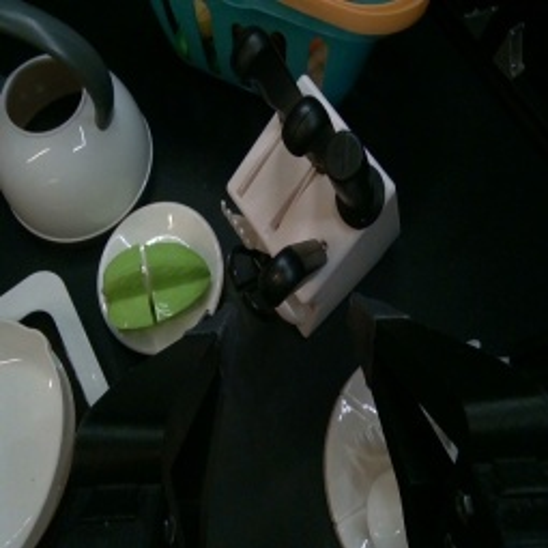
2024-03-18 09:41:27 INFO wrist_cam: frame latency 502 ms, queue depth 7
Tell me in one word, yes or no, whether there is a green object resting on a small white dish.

Yes

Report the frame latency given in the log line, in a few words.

502 ms

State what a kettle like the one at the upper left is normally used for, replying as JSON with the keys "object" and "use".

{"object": "kettle", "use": "boiling and pouring water"}

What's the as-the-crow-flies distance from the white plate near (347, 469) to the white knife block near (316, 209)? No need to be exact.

approximately 15 centimeters

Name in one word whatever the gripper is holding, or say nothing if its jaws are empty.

Nothing

